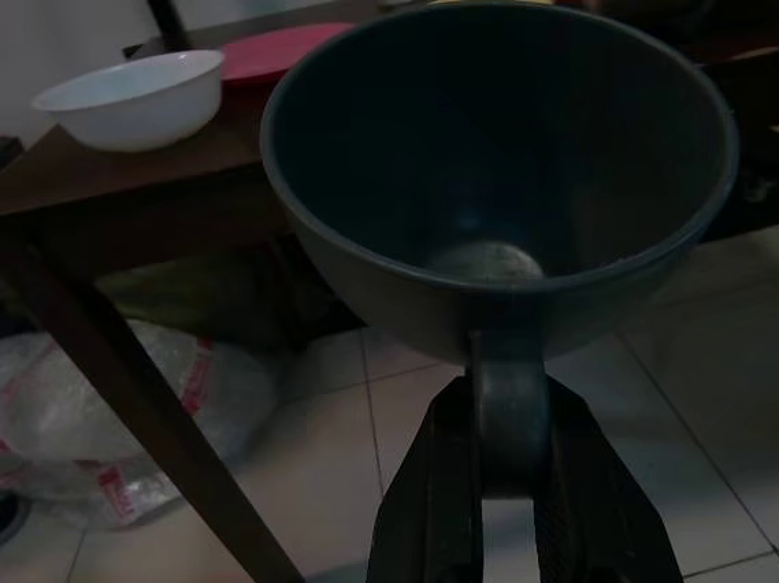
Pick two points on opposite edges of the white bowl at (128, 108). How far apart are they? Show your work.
True size ≈ 12.1 cm
Endpoints: (62, 125), (221, 85)
Size in the image = √((221 − 62)² + (125 − 85)²) = 164 px
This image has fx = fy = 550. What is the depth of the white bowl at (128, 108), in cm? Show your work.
Distance = focal length × true size ÷ size in the image = 550 × 12.1 ÷ 164 = 40.6 cm
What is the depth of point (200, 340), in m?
1.010
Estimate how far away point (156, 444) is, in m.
0.562
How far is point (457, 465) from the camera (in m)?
0.078
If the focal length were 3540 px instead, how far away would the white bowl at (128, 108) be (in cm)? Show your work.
Distance = focal length × true size ÷ size in the image = 3540 × 12.1 ÷ 164 = 261.2 cm
